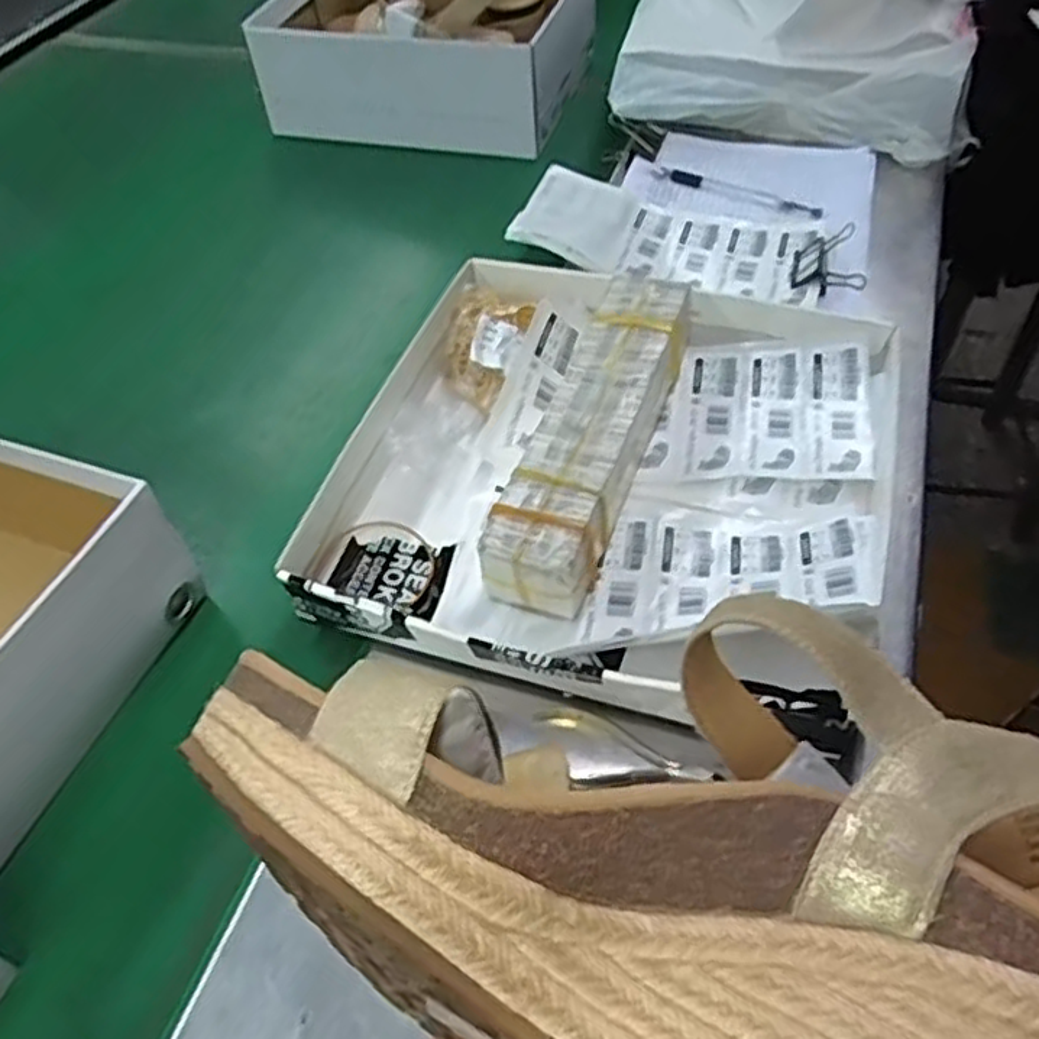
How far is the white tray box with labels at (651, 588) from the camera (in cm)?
56.0
